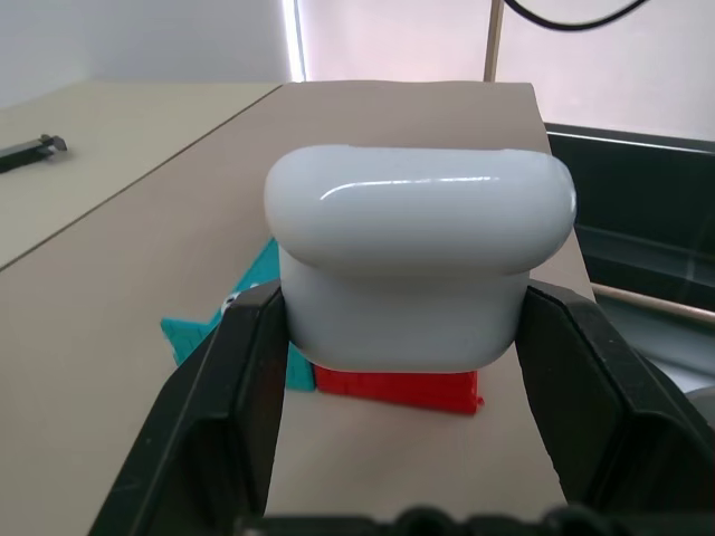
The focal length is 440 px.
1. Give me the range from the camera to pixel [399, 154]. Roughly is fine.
72 mm.
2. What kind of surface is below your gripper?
It is a plain, flat beige or tan surface.
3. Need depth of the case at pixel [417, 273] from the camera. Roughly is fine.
75 mm.
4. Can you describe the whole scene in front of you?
My two black gripper fingers are on either side of a glossy white rounded object, above a plain beige surface. Behind it are a teal item and a red item, partly hidden from view. There is a pale wall and bright panel in the background, with a dark glossy panel off to the right.
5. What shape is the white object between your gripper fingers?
Rounded, with a wider pill-shaped top
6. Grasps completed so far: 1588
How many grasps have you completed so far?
1588 grasps
